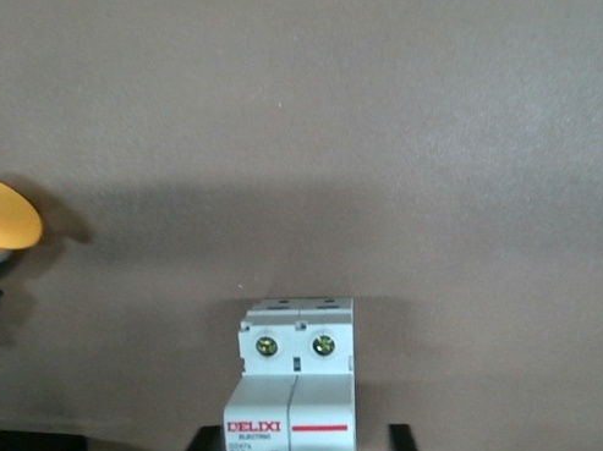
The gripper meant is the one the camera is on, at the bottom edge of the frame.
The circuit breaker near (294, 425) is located 0.039 m from the end effector's fingertips.
